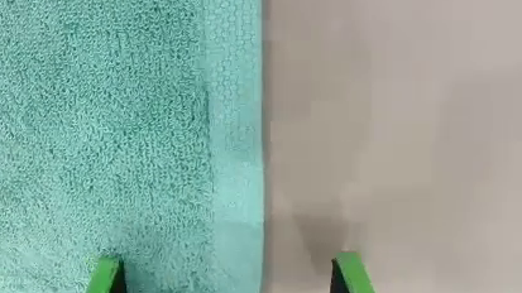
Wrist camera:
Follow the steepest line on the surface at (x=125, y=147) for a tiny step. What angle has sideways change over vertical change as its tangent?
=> 89°.
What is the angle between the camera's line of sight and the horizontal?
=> 69°.
